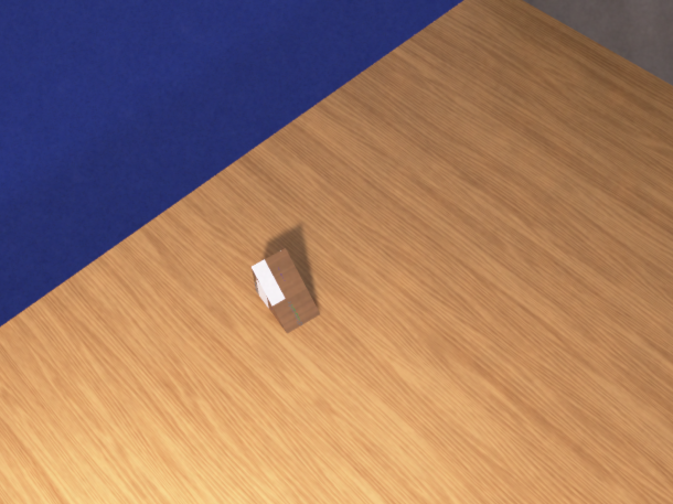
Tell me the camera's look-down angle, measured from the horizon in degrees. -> 55
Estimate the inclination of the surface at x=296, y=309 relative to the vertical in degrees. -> 53
